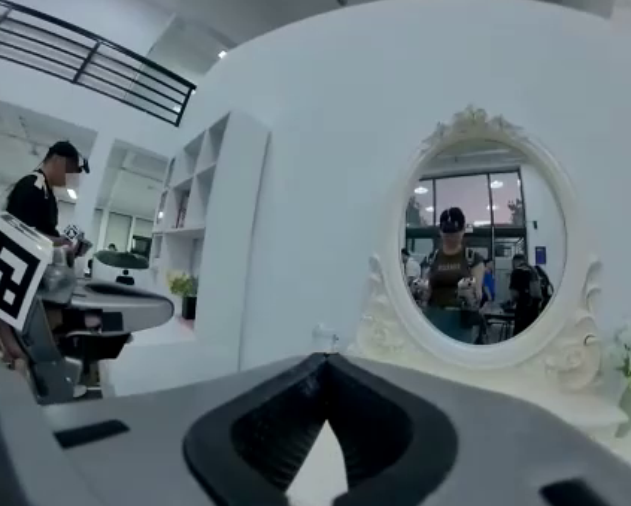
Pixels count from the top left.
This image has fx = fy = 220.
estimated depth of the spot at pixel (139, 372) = 70.5 centimetres
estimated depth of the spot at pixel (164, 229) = 140.5 centimetres
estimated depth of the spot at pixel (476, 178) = 54.0 centimetres
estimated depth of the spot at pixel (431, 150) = 57.7 centimetres
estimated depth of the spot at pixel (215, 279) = 98.4 centimetres
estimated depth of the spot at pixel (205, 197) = 119.0 centimetres
